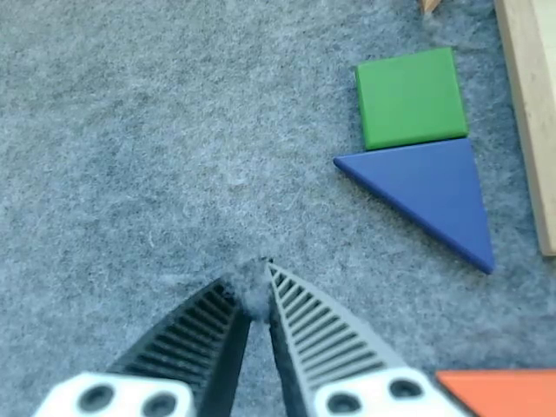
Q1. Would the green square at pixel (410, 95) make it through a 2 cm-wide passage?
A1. No.

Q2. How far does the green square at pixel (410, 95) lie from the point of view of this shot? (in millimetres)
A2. 140 mm.

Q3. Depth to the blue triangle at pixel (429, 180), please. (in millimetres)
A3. 133 mm.

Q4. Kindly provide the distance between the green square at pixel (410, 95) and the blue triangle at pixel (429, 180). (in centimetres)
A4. 3.1 cm.

